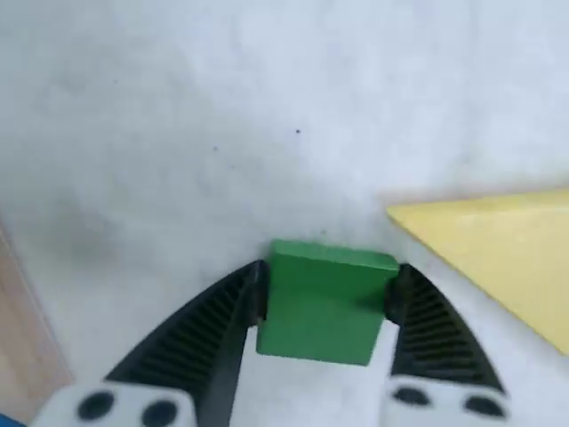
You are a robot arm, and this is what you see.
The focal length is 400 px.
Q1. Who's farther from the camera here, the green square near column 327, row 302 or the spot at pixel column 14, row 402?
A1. the spot at pixel column 14, row 402

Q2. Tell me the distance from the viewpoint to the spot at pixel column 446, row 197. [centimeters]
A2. roughly 10.5 cm

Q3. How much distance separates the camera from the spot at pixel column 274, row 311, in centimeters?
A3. roughly 11.6 cm

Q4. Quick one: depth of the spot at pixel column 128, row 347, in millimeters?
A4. roughly 130 mm

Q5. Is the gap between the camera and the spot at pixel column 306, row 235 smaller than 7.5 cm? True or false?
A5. false

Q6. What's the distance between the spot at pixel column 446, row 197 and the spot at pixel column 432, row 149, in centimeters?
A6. roughly 1.4 cm

